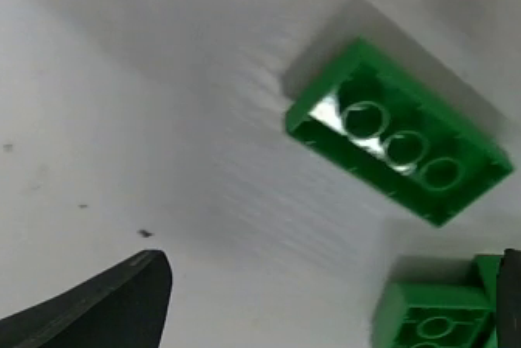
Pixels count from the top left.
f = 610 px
in the photo, does the green brick at (363, 115) have to go down or up to get to the green lego at (425, 325)?
down
is a 70 mm opening between the fingers too small for the green brick at (363, 115)? Return a boolean.
False
Please say which way the green lego at (425, 325) must be moved horizontally for it to be centred in this photo.
left
